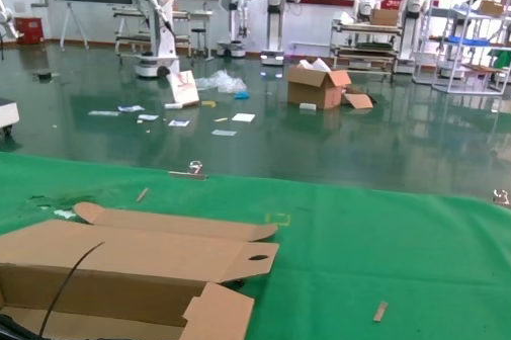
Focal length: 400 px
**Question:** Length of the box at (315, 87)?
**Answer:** 0.56 metres

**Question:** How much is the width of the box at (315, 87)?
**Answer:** 0.35 metres

